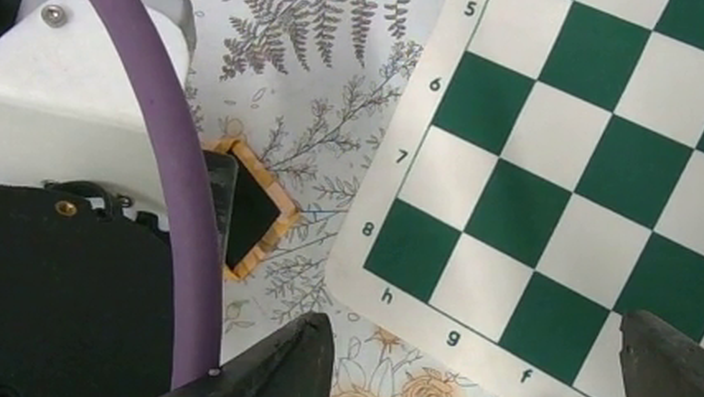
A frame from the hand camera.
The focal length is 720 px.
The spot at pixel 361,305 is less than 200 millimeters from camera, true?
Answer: No
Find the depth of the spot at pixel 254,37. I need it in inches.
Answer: 15.1
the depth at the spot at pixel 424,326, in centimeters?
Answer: 32.2
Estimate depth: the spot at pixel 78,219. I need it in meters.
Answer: 0.174
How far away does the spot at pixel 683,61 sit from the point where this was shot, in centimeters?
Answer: 27.6
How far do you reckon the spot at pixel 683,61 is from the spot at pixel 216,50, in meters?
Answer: 0.237
